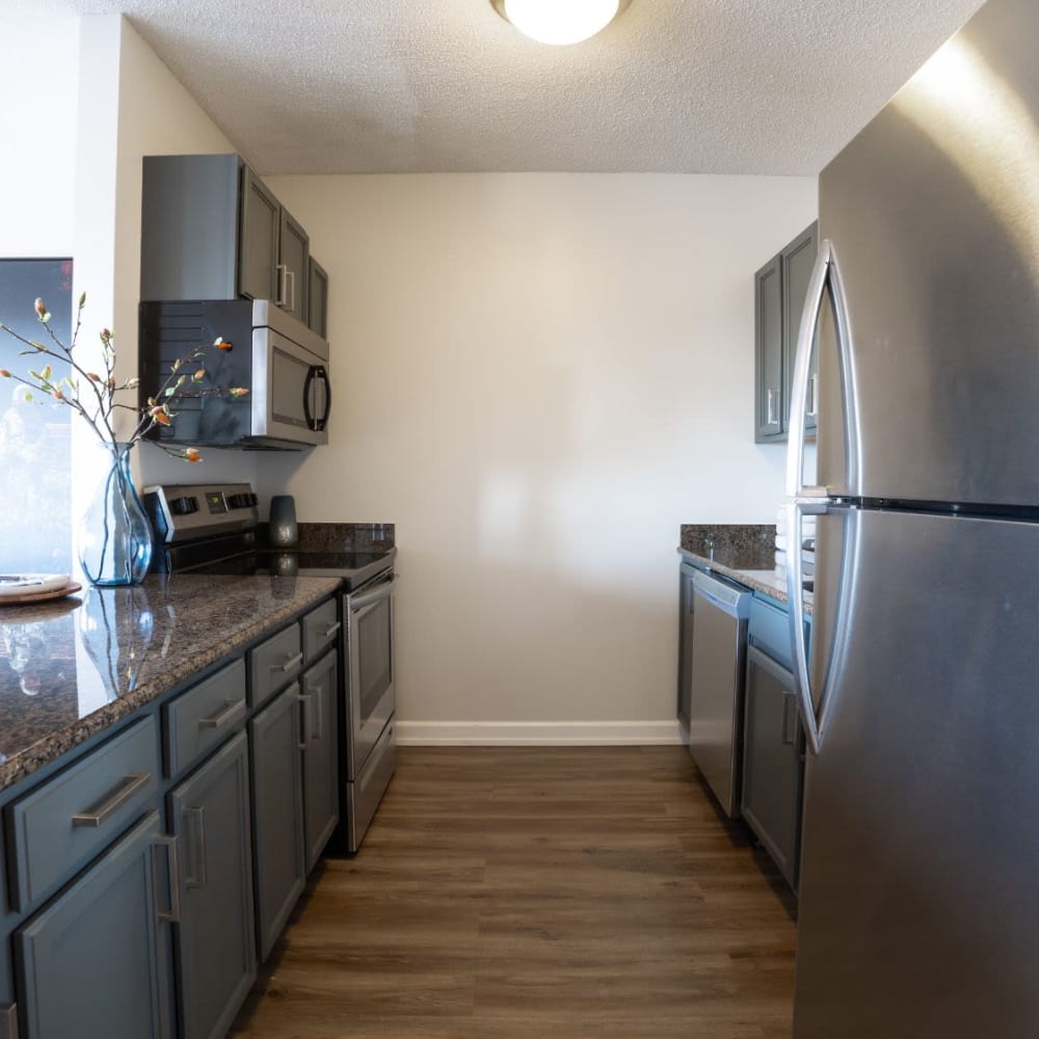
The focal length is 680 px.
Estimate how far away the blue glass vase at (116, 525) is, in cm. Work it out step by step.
Endpoints: (114, 447), (114, 587)
Physical size ≈ 38.1 cm
Size in the image = 587 - 447 = 140 px
Distance = focal length * physical size / size in the image = 680 * 38.1 / 140 = 185.1 cm
